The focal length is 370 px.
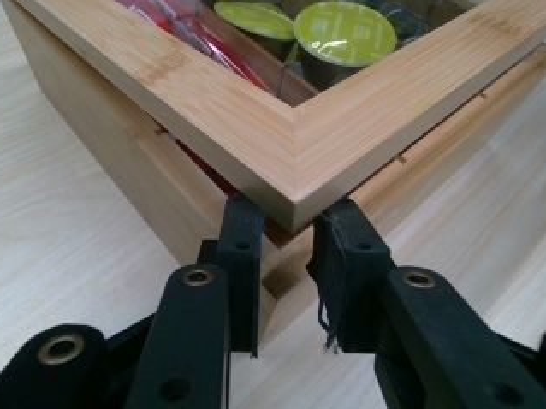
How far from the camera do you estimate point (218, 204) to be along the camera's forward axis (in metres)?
0.112

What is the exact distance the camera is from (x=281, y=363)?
6.82 inches

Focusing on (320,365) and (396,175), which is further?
(320,365)

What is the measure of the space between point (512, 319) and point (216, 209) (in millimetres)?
180

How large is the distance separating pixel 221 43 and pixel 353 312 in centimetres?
15.6

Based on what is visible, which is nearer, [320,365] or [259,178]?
[259,178]

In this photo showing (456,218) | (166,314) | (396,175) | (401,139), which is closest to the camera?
(166,314)

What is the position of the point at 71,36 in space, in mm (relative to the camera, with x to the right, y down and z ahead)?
(-77, -64, 137)

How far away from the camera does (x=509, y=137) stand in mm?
286

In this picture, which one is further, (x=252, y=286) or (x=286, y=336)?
(x=286, y=336)

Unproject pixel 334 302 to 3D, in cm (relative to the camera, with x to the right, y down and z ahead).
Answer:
(1.4, 2.2, 8.4)

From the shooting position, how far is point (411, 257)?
8.47 inches

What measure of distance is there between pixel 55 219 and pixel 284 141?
0.532 ft

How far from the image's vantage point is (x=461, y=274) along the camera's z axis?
0.699 feet

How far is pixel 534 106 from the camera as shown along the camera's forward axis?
31.2 centimetres

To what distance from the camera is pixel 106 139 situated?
0.580 ft

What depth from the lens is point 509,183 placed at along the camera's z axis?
258 millimetres

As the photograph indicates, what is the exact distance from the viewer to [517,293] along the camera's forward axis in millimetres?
211

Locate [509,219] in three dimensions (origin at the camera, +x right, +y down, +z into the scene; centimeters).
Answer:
(14.9, 1.0, 24.0)

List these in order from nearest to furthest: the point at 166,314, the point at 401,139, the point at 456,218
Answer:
the point at 166,314 < the point at 401,139 < the point at 456,218

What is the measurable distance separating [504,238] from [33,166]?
0.288 metres

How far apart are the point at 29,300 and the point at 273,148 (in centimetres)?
15.4

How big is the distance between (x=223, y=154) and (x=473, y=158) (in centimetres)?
23.3
